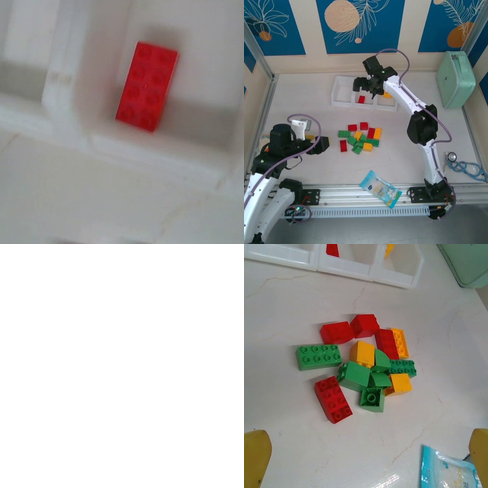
Q: Give the straight-line distance between the white tray at (66, 79) and the tool tip. A rough figure will do.
A: Roughly 103 millimetres.
